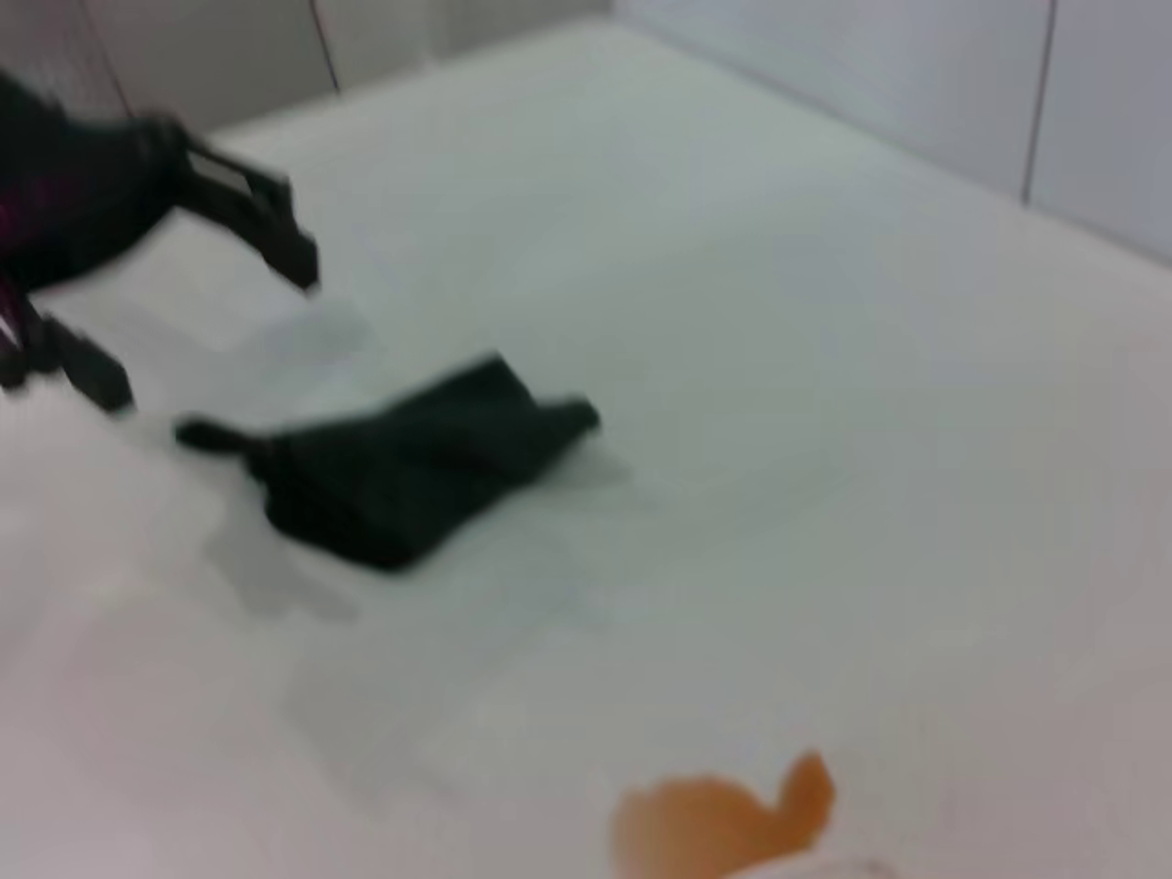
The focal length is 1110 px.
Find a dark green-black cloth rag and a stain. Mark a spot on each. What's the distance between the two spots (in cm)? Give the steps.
Dark green-black cloth rag: pixel (376, 486), depth ≈ 41.5 cm
Stain: pixel (693, 828), depth ≈ 30.8 cm
Difference across the image ≈ 14.2 cm
Depth difference = 41.5 − 30.8 = 10.7 cm
Total distance = √(difference across the image² + depth difference²) = √(14.2² + 10.7²) = 17.8 cm
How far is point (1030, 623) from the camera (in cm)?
35.2
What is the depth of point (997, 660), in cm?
34.3
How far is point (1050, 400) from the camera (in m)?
0.434
